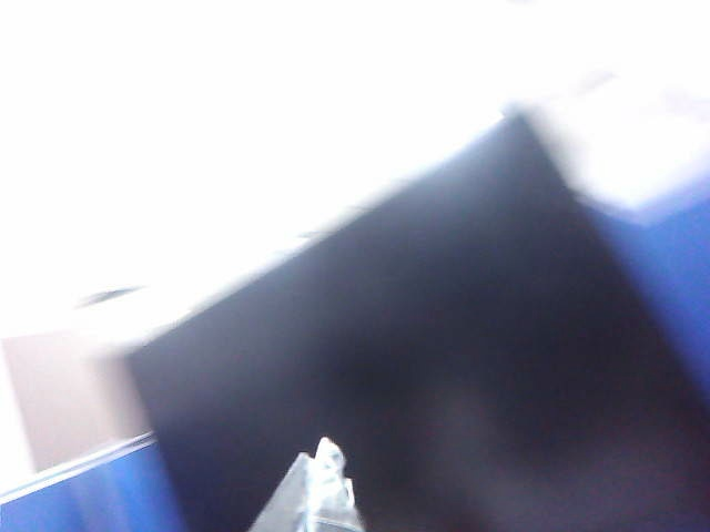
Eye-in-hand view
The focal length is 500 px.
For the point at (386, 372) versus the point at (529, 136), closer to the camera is the point at (529, 136).
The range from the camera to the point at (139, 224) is 129.1cm.
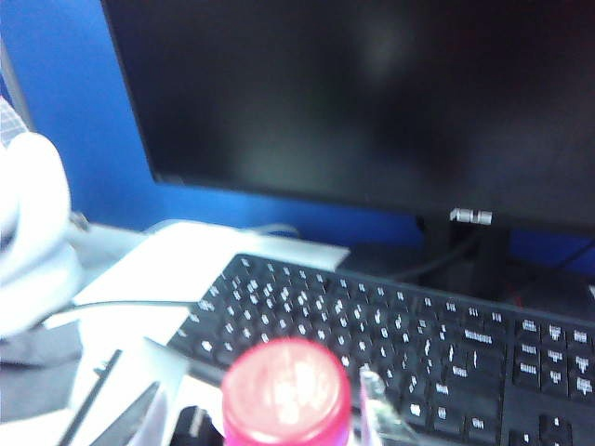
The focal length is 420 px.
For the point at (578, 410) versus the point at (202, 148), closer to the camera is the point at (578, 410).
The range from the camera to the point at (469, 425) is 30.1cm.
